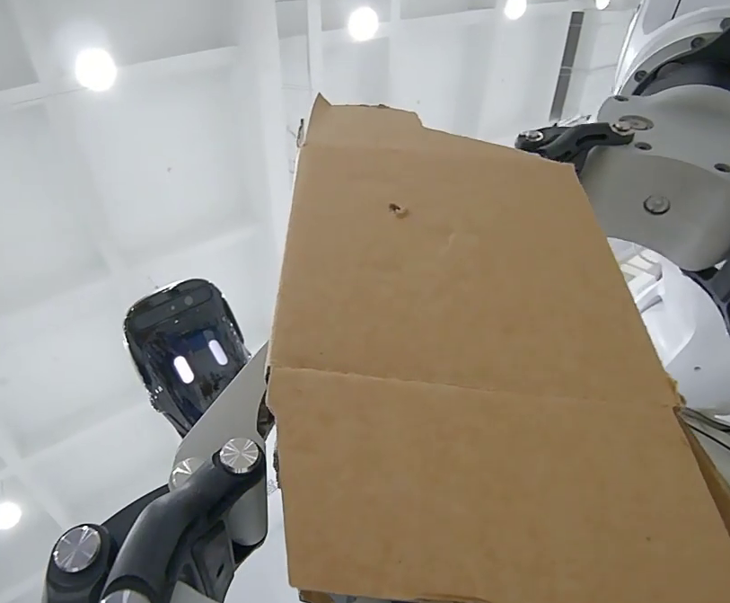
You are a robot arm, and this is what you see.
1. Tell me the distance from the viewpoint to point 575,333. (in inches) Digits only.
3.6
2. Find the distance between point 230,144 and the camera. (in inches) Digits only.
148.2
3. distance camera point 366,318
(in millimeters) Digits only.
84
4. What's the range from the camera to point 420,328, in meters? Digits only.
0.085
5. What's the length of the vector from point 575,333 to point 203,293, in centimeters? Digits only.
55.8
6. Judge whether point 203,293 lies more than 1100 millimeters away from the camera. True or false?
False
